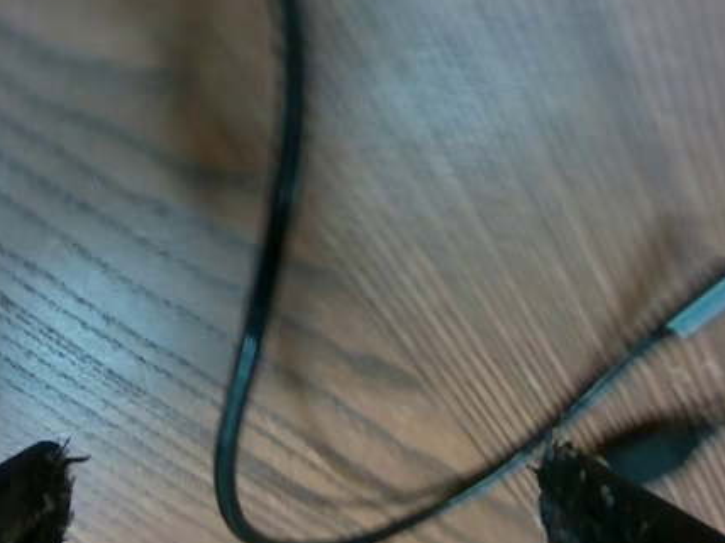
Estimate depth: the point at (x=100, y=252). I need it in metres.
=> about 0.138 m
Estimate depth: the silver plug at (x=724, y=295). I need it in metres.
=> about 0.180 m
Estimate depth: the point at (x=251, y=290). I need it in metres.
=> about 0.150 m
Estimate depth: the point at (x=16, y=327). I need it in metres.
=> about 0.141 m
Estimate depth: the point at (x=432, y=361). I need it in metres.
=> about 0.170 m
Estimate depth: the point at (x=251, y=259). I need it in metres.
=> about 0.146 m
